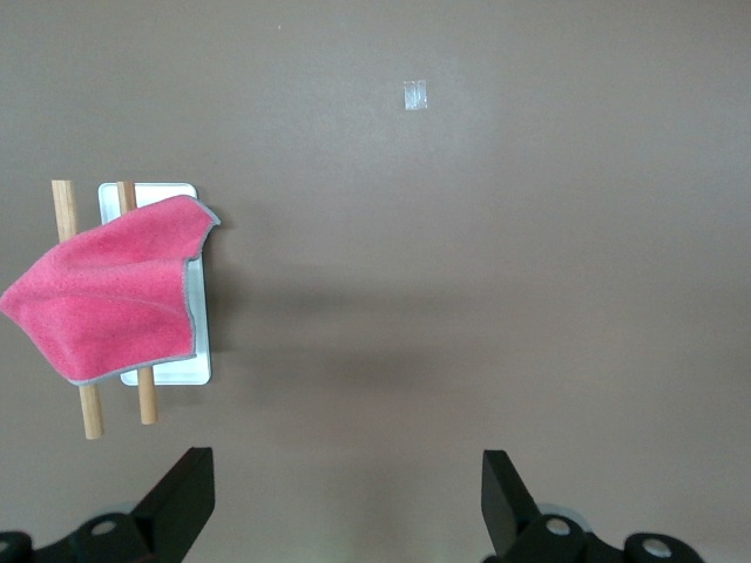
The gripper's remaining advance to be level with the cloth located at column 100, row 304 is 23.7 cm.
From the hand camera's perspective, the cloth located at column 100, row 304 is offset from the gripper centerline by 2.6 cm up.
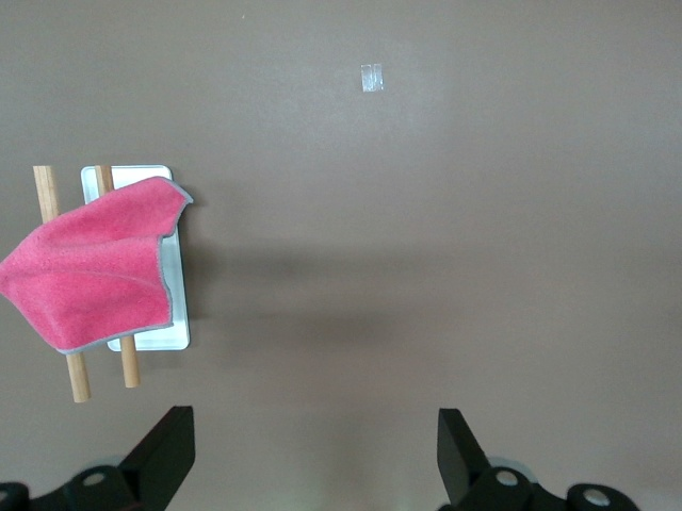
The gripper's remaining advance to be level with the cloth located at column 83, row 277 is 23.0 cm.
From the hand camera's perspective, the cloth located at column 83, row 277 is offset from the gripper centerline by 2.6 cm up.
